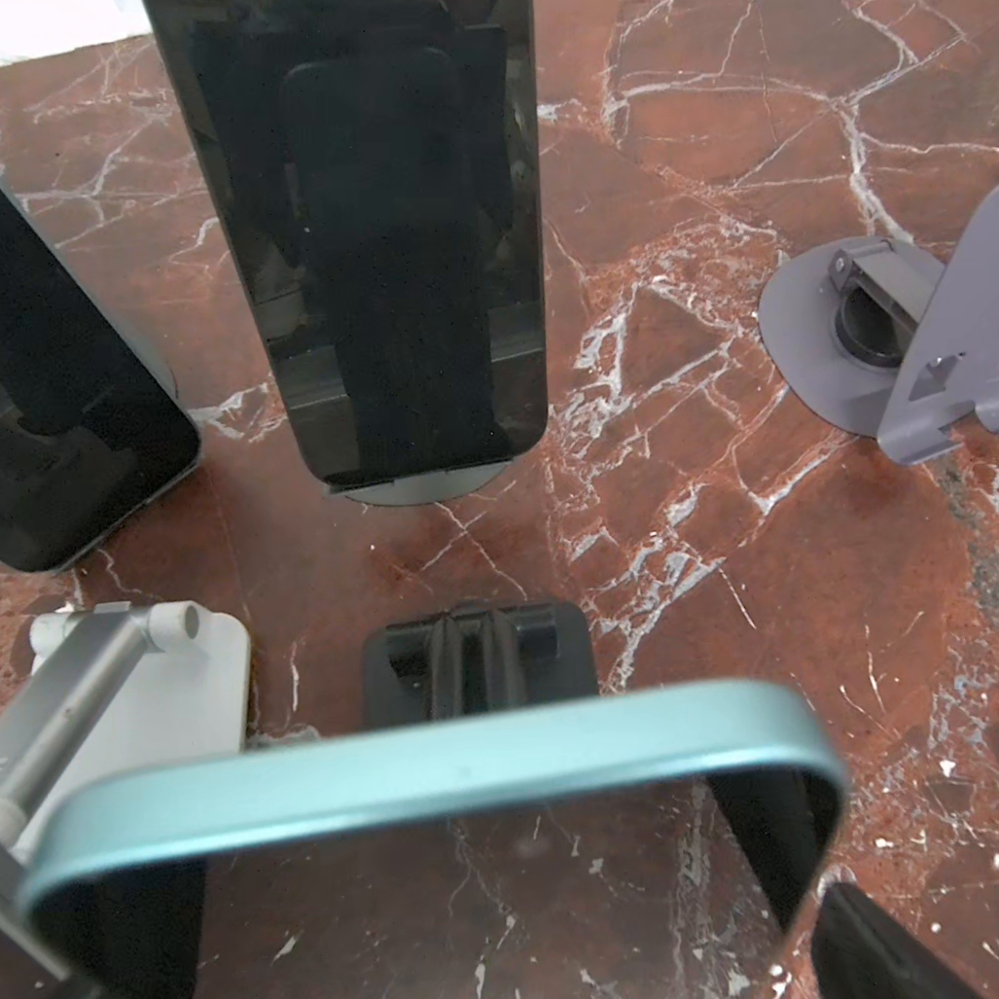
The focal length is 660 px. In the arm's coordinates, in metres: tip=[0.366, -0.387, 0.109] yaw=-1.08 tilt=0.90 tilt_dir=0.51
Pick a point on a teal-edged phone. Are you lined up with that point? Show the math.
Teal-edged phone: at (429, 769)
Going straight down, the gripper lands at: (510, 904)
Offset right in the image ≈ -0.005 m
Offset up in the image ≈ 0.014 m
Image right, in the arm's axes = (cos(yaw), sin(yaw)) = (cos(-1.08), sin(-1.08)) = (0.471, -0.882)
Image up, in the arm's axes = (-sin(yaw), cos(yaw)) = (0.882, 0.471)
Move = offset right * image right + offset up * image up = -0.005 * (0.471, -0.882) + 0.014 * (0.882, 0.471) = (0.010, 0.011) m
Target = tip + move = (0.366, -0.387) + (0.010, 0.011) = (0.376, -0.376) m
Distance to move = sqrt(0.010^2 + 0.011^2) = 0.015 m
Lined up (within 0.02 m)? 0.015 < 0.02, so yes
